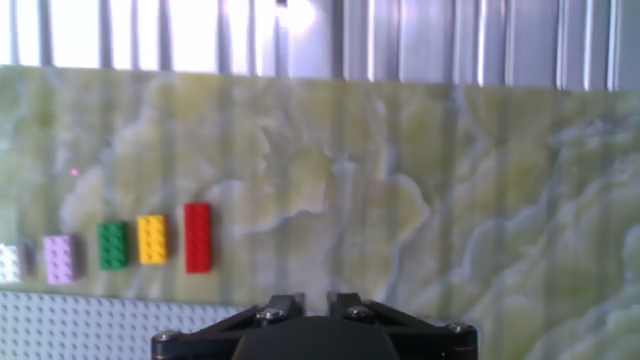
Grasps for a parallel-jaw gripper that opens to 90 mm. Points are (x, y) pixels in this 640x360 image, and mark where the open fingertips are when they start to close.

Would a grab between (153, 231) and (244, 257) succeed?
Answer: No

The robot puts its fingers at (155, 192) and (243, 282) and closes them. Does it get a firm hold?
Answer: No

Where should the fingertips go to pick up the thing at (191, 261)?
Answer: [[193, 175], [205, 300]]

